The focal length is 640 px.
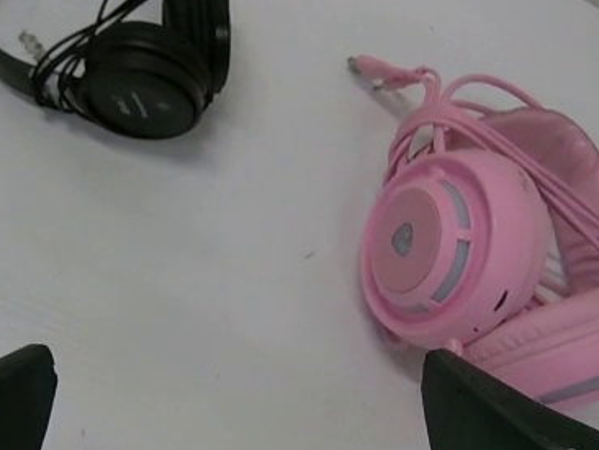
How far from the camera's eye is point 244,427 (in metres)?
0.323

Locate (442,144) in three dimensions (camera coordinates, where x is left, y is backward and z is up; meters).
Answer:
(-0.075, -0.350, 0.042)

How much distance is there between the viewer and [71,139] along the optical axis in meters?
0.366

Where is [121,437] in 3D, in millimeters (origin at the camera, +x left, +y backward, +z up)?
(87, -301, -104)

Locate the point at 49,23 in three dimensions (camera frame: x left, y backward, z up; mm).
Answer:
(154, -397, 124)

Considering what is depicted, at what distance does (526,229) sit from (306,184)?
0.478ft

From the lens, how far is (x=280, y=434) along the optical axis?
12.87 inches

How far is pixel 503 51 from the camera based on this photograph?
518 millimetres

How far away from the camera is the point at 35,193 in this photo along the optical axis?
344 millimetres

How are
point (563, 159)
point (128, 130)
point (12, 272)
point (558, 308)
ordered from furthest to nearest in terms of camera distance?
point (563, 159), point (128, 130), point (12, 272), point (558, 308)

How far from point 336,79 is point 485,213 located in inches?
7.22

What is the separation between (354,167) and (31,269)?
207 mm

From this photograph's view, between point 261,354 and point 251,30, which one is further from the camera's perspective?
point 251,30

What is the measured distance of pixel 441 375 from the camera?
13.4cm

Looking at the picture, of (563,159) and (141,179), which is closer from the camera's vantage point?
(141,179)

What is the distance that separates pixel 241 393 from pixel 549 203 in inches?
7.96

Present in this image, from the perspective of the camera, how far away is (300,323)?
35.9 cm

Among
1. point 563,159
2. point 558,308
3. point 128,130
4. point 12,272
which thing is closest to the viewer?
point 558,308

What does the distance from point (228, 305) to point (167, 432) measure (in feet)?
0.252

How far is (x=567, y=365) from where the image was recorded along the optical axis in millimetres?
292

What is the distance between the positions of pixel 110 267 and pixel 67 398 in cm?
7.3

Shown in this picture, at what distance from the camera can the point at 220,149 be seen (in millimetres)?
395
